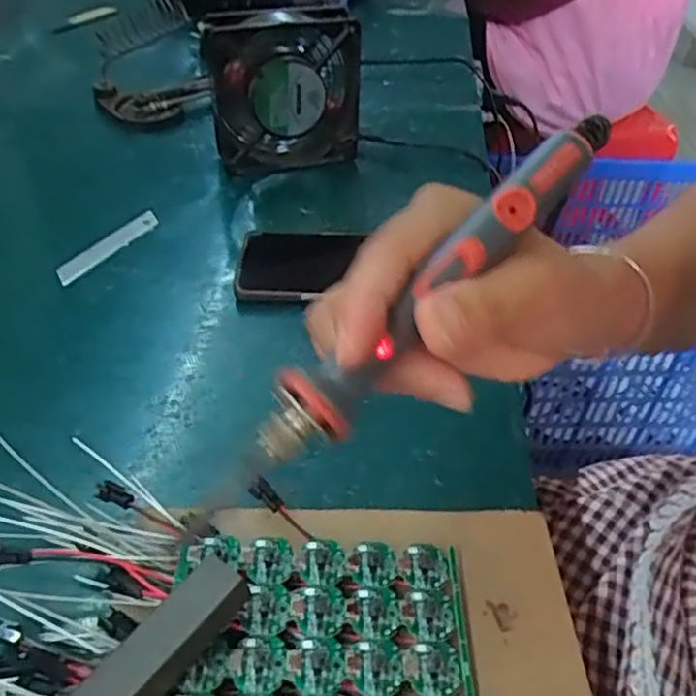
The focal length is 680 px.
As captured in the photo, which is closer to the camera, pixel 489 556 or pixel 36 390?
pixel 489 556

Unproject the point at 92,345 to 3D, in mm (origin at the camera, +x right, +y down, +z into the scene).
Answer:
(-160, -2, 425)

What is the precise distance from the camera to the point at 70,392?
394mm

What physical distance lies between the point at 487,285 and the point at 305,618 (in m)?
0.154

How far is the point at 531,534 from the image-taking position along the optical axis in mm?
322

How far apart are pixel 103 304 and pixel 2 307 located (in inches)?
2.61

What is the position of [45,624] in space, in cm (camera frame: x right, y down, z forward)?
(-12.3, 11.2, 27.7)

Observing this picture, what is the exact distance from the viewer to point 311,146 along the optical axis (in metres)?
0.602

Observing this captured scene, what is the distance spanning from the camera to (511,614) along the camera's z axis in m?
0.290

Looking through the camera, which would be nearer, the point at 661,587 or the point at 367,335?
the point at 367,335

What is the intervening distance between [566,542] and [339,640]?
231 millimetres

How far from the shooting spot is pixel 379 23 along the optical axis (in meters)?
0.918

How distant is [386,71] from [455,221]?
1.975 ft

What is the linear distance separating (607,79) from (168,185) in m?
0.964

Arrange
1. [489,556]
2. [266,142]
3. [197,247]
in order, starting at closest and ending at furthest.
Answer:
1. [489,556]
2. [197,247]
3. [266,142]

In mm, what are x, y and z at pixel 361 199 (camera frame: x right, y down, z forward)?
(10, -119, 542)

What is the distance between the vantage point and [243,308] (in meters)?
0.456

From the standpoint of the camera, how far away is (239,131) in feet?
2.021

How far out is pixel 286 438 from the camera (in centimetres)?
20.6

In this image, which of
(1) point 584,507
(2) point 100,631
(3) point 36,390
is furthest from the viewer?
(1) point 584,507

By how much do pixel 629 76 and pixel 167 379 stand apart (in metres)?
1.173

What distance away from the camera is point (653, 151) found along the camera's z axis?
57.40 inches
